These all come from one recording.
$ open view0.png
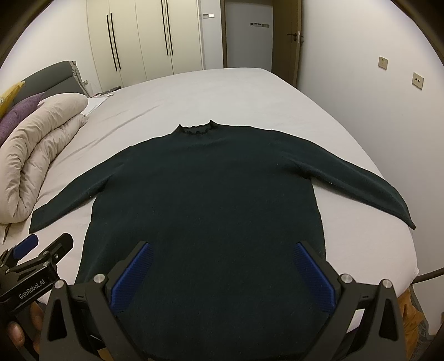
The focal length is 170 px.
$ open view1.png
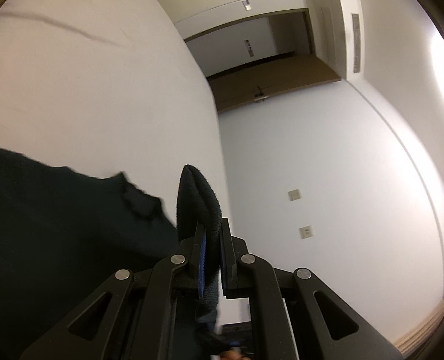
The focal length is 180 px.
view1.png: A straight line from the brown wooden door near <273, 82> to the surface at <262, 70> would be 42 centimetres long.
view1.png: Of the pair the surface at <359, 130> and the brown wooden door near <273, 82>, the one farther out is the brown wooden door near <273, 82>.
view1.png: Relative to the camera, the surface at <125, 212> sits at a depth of 25 centimetres.
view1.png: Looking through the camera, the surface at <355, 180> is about 149 centimetres away.
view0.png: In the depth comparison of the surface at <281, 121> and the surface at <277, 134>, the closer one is the surface at <277, 134>.
